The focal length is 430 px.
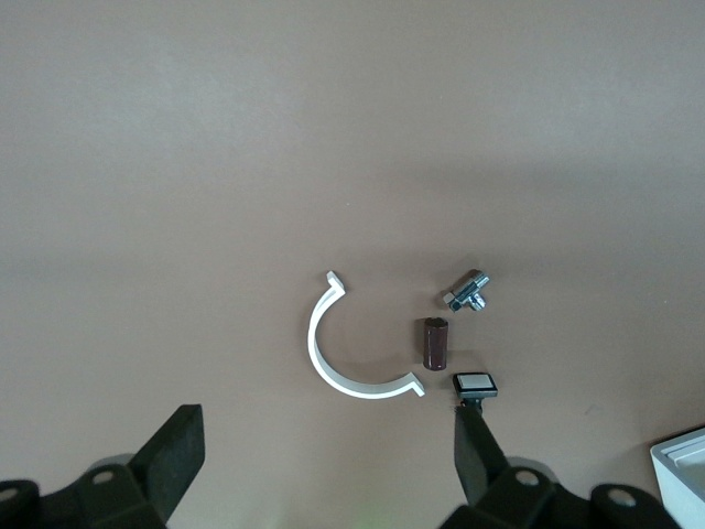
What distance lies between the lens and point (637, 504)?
94 millimetres

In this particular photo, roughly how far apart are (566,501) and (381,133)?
425 mm

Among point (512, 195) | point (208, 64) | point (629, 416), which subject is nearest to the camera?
point (208, 64)

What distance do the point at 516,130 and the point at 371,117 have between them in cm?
16.3

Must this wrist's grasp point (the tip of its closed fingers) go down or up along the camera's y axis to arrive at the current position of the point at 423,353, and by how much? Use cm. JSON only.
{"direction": "down", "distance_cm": 4.7}

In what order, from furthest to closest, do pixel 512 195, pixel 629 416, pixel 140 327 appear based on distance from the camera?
1. pixel 629 416
2. pixel 140 327
3. pixel 512 195

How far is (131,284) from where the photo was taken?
0.516 m

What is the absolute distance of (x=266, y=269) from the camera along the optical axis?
0.516 meters

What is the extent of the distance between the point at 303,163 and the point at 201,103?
126 millimetres

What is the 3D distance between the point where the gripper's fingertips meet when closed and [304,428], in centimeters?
45.1

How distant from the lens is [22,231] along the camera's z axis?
0.492m

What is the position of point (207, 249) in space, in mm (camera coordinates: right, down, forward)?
(-176, -23, 506)

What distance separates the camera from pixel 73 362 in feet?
1.782

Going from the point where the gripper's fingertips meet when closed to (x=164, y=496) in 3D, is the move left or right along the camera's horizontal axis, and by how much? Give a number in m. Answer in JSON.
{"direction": "left", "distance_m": 0.046}

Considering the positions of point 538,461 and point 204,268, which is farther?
point 538,461

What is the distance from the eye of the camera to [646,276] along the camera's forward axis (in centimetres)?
53.6

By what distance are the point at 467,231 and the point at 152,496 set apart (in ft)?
1.475

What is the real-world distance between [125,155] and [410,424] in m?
0.489

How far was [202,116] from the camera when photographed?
1.514ft

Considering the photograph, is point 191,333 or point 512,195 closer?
point 512,195

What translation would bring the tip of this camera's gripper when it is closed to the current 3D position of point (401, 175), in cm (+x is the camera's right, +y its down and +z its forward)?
(6.2, -16.9, 32.4)

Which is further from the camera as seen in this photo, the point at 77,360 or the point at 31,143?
the point at 77,360

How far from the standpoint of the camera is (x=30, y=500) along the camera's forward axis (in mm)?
96

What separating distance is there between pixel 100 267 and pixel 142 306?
67 mm

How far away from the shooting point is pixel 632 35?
45.3 centimetres

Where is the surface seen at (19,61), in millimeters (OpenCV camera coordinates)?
(-349, -215, 440)

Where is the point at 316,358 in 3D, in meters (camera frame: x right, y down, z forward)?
(-0.049, 0.112, 0.535)
